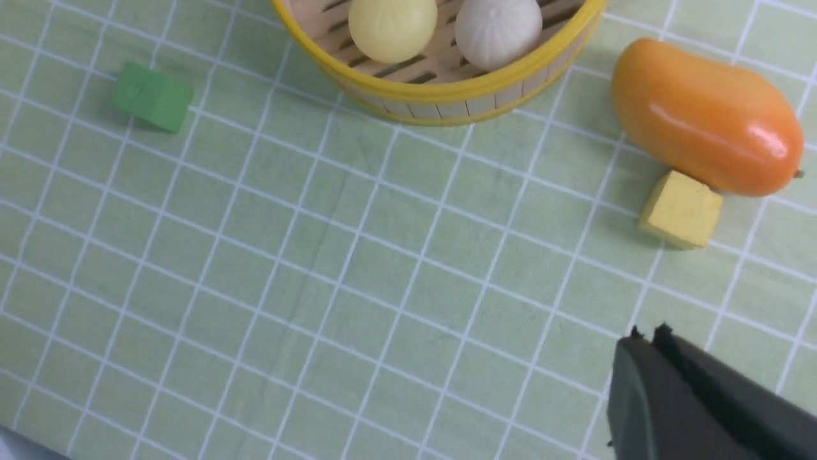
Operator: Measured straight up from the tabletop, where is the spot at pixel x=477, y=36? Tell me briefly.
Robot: The spot at pixel x=477, y=36 is 2.5 in above the tabletop.
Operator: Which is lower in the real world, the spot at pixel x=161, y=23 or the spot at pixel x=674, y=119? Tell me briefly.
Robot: The one that's lower is the spot at pixel x=161, y=23.
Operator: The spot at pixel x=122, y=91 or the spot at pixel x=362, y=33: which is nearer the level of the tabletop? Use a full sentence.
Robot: Of the spot at pixel x=122, y=91 and the spot at pixel x=362, y=33, the spot at pixel x=122, y=91 is lower.
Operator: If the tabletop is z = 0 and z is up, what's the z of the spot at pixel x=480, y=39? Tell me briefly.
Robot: The spot at pixel x=480, y=39 is 2.5 in above the tabletop.
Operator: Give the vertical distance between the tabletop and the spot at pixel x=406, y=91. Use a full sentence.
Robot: Relative to the tabletop, the height of the spot at pixel x=406, y=91 is 2.7 in.
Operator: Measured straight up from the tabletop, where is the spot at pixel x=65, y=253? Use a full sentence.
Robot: Measured up from the tabletop, the spot at pixel x=65, y=253 is at 0.0 in.
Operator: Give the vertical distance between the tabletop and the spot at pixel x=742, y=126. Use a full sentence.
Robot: Measured up from the tabletop, the spot at pixel x=742, y=126 is at 2.4 in.
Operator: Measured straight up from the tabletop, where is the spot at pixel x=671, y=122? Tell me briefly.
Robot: The spot at pixel x=671, y=122 is 2.0 in above the tabletop.
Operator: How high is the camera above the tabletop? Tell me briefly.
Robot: The camera is 16.0 in above the tabletop.
